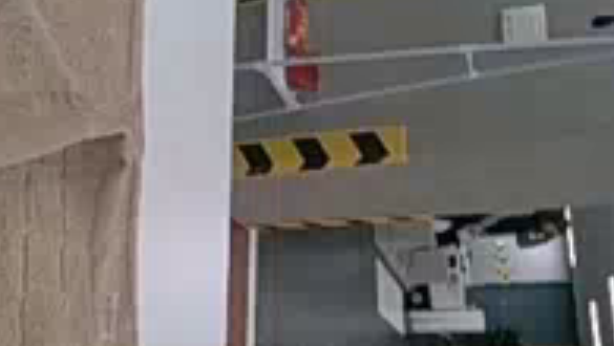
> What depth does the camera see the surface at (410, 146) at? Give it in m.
~2.203 m
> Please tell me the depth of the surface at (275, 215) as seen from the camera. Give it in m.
~2.860 m
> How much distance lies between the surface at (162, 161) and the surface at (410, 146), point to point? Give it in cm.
~176.2 cm
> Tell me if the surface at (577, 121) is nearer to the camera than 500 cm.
yes
